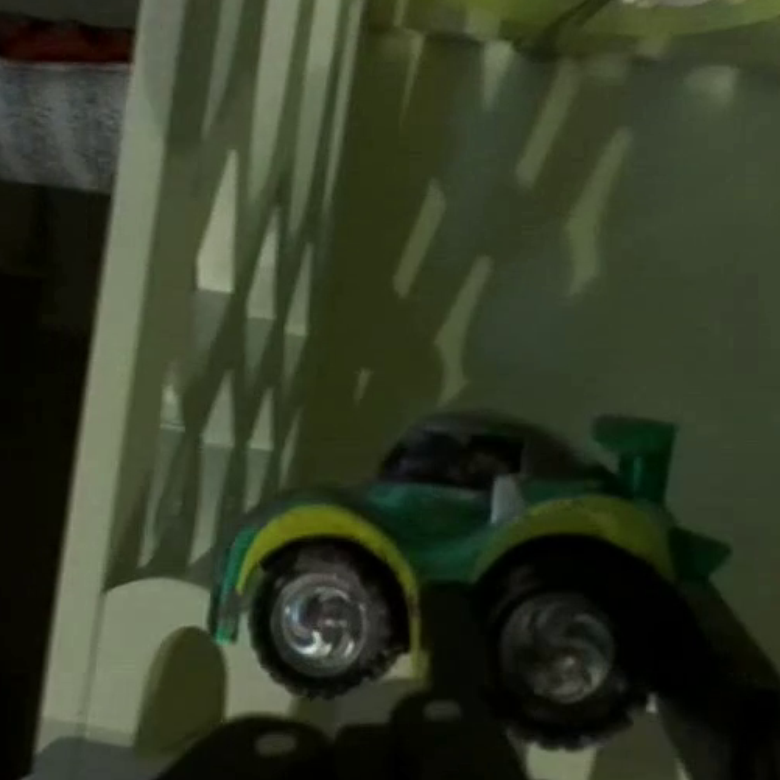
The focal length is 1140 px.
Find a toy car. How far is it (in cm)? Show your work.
Position in the image: (488, 512)
Endpoints: (252, 515), (653, 592)
Span in the image = √((653 − 252)² + (592 − 515)²) = 408 px
Real span ≈ 6.2 cm
Distance = focal length × real span ÷ span in the image = 1140 × 6.2 ÷ 408 = 17.3 cm
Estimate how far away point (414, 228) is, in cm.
51.4
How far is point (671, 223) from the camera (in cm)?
49.7
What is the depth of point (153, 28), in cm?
29.3
